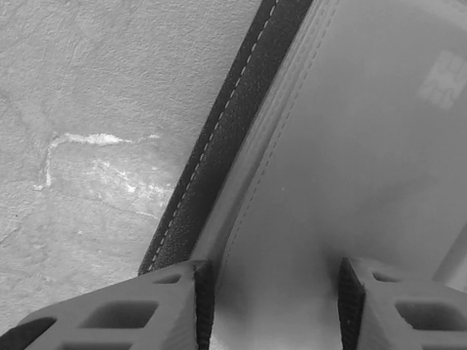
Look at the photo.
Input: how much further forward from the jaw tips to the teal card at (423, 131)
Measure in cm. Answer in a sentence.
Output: The teal card at (423, 131) is 1.0 centimetres ahead.
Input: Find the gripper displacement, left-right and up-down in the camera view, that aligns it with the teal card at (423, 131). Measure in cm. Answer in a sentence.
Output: Move 3.3 centimetres right and 3.5 centimetres up to align with the teal card at (423, 131).
